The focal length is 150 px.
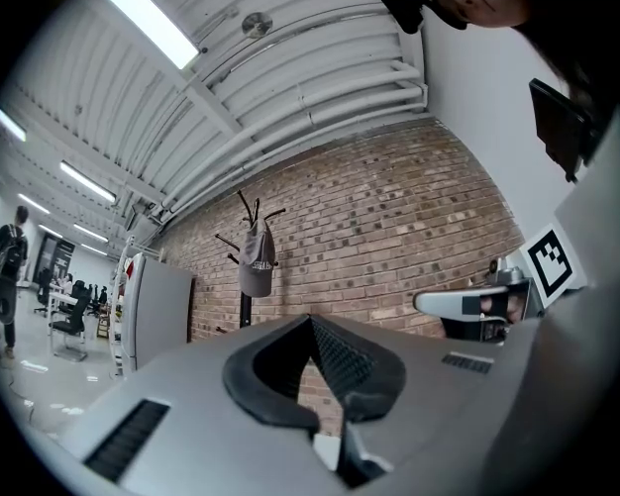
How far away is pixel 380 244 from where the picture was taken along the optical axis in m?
0.796

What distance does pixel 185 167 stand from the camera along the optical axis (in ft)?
5.454

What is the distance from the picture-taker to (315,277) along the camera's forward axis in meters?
0.876

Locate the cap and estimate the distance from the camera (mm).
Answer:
[257,265], 485 mm

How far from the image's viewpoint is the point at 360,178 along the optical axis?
0.995 metres

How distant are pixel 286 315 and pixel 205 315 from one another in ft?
2.856

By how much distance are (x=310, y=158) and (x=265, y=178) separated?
0.507m

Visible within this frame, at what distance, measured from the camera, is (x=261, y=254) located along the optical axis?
493mm

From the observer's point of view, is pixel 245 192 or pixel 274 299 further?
pixel 245 192

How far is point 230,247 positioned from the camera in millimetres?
1285

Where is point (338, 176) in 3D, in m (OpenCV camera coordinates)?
(0.218, -0.551, 1.077)

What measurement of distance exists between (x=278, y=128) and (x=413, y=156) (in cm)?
139.9

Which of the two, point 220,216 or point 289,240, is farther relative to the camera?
point 220,216

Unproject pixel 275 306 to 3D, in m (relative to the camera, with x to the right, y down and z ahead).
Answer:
(-0.217, 0.374, 0.910)

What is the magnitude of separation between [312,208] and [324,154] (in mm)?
605

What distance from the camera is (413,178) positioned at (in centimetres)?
83.5

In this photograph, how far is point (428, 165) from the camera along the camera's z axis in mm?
817

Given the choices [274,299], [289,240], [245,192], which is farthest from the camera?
[245,192]
